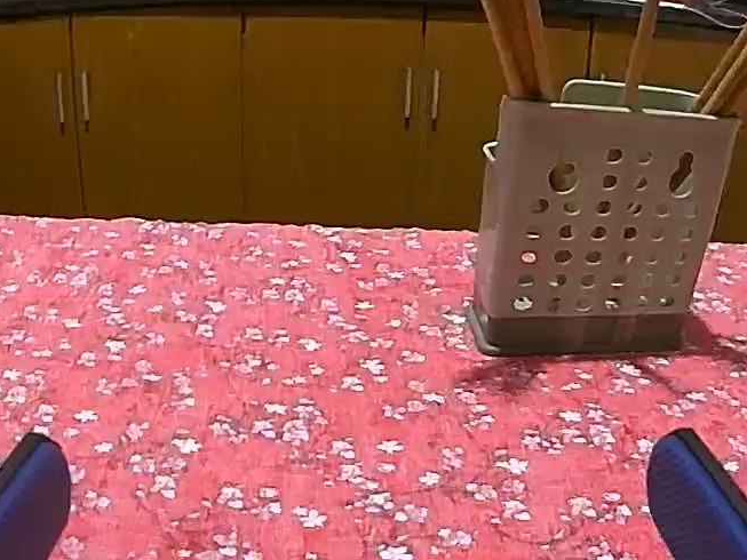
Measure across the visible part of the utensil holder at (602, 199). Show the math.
Real span ≈ 15.7 cm
Opposite edges: (589, 353), (617, 83)
Apparent span = √((617 - 589)² + (353 - 83)²) = 271 px
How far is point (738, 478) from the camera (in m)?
0.282
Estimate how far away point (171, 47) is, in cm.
140.8
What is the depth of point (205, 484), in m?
0.279
